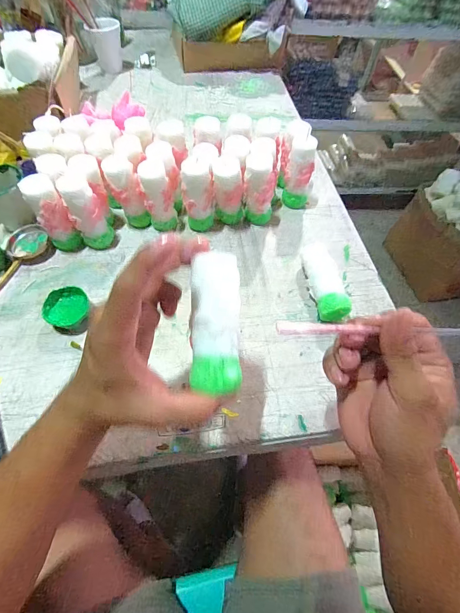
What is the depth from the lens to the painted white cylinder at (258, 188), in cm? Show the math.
Edges: (260, 150), (260, 226)
Physical size parallel to the image plane ≈ 11.4 cm
Apparent size = 226 − 150 = 76 px
Focal length ≈ 330 px
Depth = focal length × physical size / apparent size = 330 × 11.4 / 76 = 49.5 cm
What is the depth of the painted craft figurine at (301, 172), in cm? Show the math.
Edges: (309, 135), (296, 209)
Physical size parallel to the image plane ≈ 12.2 cm
Apparent size = √((309 − 296)² + (209 − 135)²) = 75 px
Depth = focal length × physical size / apparent size = 330 × 12.2 / 75 = 53.7 cm
